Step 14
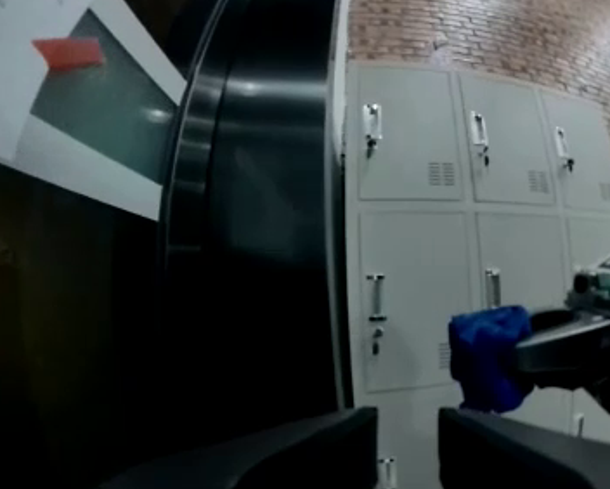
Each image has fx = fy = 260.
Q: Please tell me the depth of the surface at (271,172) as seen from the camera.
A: The distance from the camera to the surface at (271,172) is 477 millimeters.
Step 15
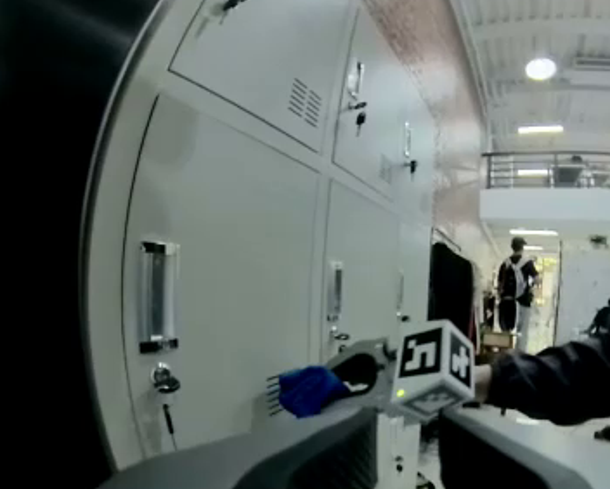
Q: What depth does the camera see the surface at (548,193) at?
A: The camera is separated from the surface at (548,193) by 2732 millimeters.
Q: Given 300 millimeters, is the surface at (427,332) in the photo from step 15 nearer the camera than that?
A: Yes.
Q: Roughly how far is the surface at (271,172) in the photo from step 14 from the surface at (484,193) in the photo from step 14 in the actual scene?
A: The distance of the surface at (271,172) in the photo from step 14 from the surface at (484,193) in the photo from step 14 is about 495 millimeters.
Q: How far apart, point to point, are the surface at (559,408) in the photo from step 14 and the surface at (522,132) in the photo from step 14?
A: The actual distance between the surface at (559,408) in the photo from step 14 and the surface at (522,132) in the photo from step 14 is close to 795 millimeters.
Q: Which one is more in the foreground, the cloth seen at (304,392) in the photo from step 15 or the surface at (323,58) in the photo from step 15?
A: Of the cloth seen at (304,392) in the photo from step 15 and the surface at (323,58) in the photo from step 15, the camera is closer to the cloth seen at (304,392) in the photo from step 15.
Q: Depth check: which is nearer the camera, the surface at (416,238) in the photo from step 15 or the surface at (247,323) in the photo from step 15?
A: For the surface at (416,238) in the photo from step 15 versus the surface at (247,323) in the photo from step 15, closer to the camera is the surface at (247,323) in the photo from step 15.
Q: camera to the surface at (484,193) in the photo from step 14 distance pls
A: Looking through the camera, the surface at (484,193) in the photo from step 14 is about 549 millimeters away.
